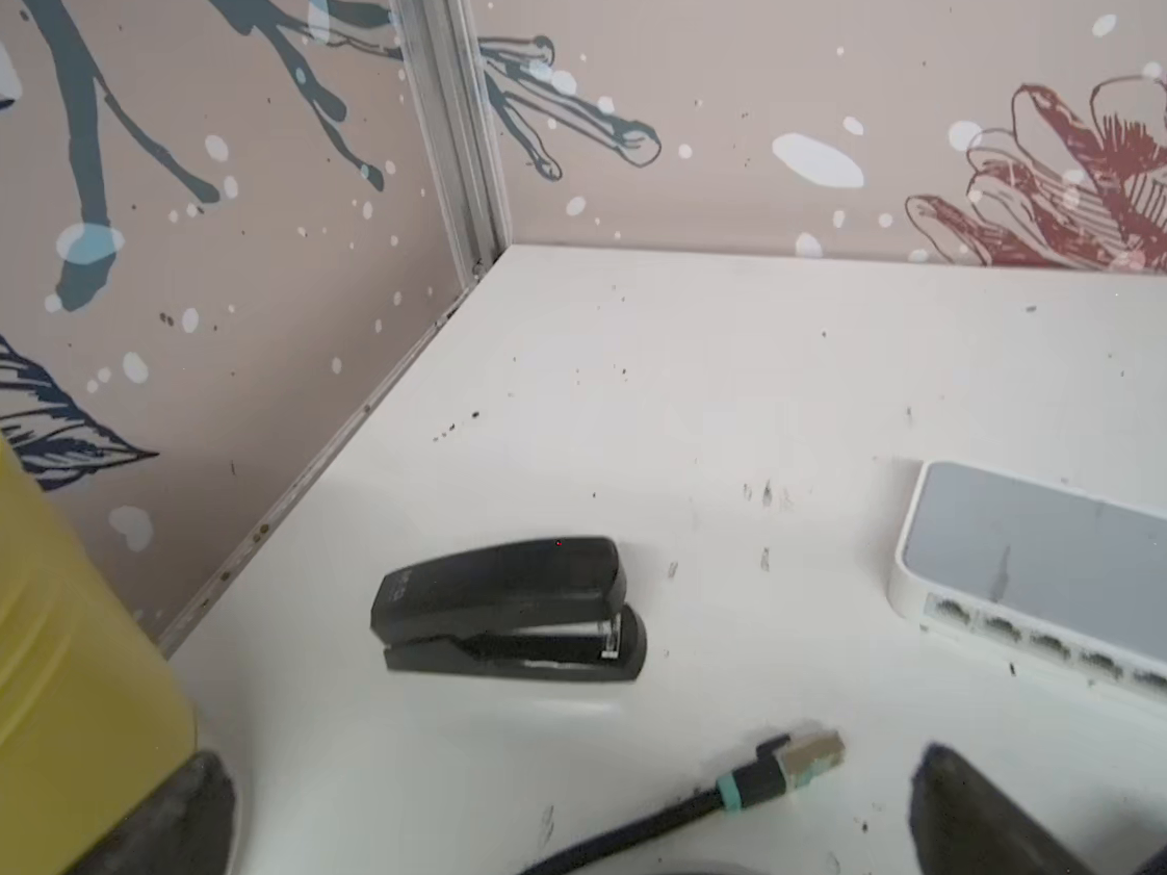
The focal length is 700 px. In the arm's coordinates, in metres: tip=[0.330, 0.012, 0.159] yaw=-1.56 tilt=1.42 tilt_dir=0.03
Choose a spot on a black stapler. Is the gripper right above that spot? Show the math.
Black stapler: at (518, 612)
Spot straight below the gripper: below the image
Gap right in the image ≈ -0.030 m
Gap up in the image ≈ 0.116 m
Image right, in the arm's axes = (cos(yaw), sin(yaw)) = (cos(-1.56), sin(-1.56)) = (0.011, -1.000)
Image up, in the arm's axes = (-sin(yaw), cos(yaw)) = (1.000, 0.011)
Move = gap right × image right + gap up × image up = -0.030 × (0.011, -1.000) + 0.116 × (1.000, 0.011) = (0.116, 0.031) m
Goal = tip + move = (0.330, 0.012) + (0.116, 0.031) = (0.446, 0.043) m
Length of the move = √(0.116² + 0.031²) = 0.120 m
Lined up (within 0.02 m)? 0.120 ≥ 0.02, so no
